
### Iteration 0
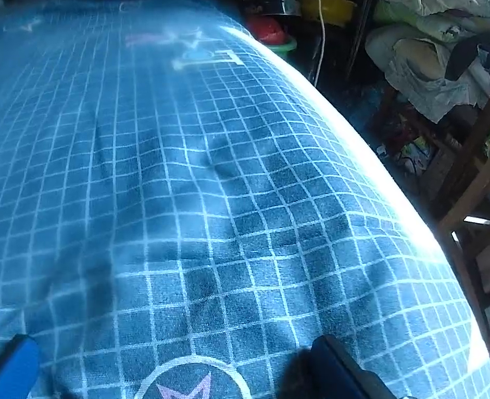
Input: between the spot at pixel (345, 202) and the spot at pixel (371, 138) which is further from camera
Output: The spot at pixel (371, 138).
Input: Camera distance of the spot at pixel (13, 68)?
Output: About 0.269 meters.
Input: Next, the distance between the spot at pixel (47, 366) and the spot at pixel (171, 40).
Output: About 0.315 meters.
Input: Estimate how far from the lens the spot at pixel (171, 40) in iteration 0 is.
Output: About 0.305 meters.

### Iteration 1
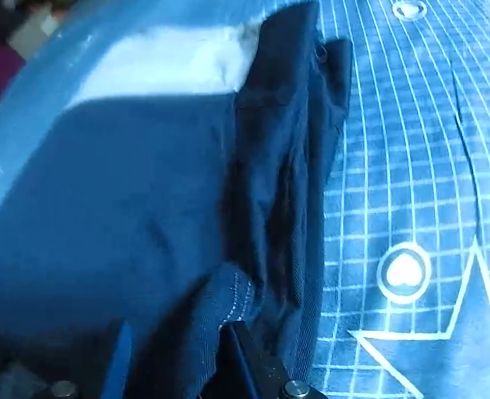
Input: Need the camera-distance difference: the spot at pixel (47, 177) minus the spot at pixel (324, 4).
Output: About -0.062 meters.
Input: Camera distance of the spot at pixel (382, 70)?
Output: About 0.181 meters.
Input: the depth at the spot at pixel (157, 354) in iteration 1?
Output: About 0.108 meters.
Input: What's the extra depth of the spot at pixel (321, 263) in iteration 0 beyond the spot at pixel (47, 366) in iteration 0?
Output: About 0.039 meters.
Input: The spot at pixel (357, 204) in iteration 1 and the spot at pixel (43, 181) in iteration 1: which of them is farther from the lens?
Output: The spot at pixel (43, 181) in iteration 1.
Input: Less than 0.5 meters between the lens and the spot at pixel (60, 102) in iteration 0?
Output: Yes.
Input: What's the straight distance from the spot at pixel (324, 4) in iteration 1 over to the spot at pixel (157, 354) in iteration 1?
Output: About 0.301 meters.
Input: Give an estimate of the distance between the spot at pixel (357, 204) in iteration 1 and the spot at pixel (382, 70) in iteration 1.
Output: About 0.101 meters.
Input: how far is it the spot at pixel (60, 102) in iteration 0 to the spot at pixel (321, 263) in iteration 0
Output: About 0.214 meters.
